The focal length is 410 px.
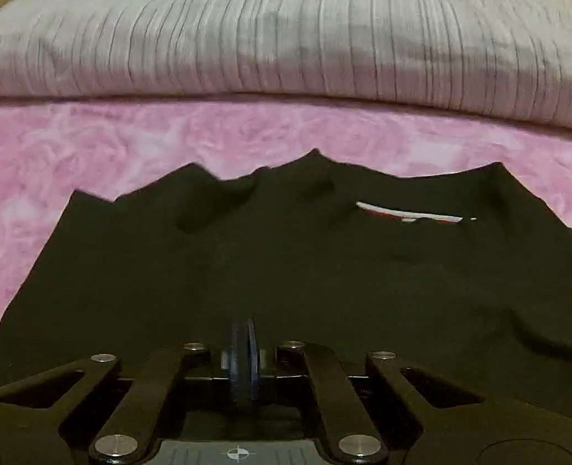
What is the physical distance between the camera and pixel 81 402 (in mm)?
65

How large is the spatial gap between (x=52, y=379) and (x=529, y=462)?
90mm

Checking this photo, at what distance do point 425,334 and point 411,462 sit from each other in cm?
13.3

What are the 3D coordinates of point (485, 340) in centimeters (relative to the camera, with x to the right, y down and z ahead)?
(9.7, 5.1, 17.5)

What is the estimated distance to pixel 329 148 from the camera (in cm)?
35.2

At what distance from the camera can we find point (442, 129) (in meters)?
0.379

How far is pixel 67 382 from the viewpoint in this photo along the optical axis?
0.238 feet

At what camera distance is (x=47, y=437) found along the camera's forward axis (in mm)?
51

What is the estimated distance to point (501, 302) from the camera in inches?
7.40

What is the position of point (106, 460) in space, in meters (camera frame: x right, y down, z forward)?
(-0.026, 0.035, 0.051)

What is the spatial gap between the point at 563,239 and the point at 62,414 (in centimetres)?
29.6

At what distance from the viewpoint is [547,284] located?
0.219m

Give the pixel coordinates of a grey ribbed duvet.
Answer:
(294, 37)

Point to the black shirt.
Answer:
[349,275]

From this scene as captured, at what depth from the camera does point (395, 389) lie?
0.247 feet
